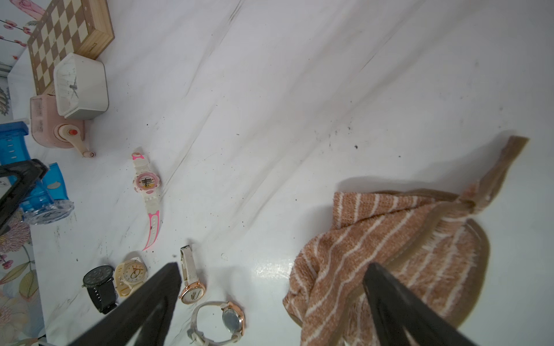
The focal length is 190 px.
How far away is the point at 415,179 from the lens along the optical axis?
15.9cm

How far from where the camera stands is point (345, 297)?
15.4 centimetres

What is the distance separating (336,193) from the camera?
175 millimetres

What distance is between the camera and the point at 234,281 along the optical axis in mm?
243

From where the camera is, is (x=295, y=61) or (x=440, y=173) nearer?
(x=440, y=173)

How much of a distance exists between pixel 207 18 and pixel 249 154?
6.67 inches

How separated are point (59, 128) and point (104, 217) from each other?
6.63 inches

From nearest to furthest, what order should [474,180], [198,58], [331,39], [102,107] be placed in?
[474,180] < [331,39] < [198,58] < [102,107]

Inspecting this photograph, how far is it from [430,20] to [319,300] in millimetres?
219

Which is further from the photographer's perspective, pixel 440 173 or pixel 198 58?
pixel 198 58

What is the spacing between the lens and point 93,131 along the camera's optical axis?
368 mm

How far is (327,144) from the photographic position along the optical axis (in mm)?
188

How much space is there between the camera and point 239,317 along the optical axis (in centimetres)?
23.4

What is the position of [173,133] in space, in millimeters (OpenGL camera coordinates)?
(-138, 44, -275)

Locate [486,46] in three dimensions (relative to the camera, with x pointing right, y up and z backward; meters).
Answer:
(0.155, 0.080, -0.139)

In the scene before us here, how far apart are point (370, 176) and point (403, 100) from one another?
2.52 inches

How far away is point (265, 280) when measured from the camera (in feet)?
0.74
